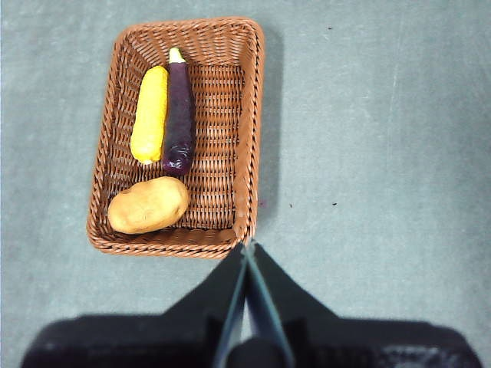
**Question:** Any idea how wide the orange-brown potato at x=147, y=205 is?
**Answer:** 5.8 centimeters

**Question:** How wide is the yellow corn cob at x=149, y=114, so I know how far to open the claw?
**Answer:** 3.8 centimeters

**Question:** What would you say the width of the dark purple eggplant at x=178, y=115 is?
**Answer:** 3.1 centimeters

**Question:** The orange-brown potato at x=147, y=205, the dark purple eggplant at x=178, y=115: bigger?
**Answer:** the dark purple eggplant

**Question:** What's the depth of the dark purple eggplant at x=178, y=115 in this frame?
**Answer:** 42.5 centimeters

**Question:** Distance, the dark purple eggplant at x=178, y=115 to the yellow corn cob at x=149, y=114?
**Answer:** 3.6 centimeters

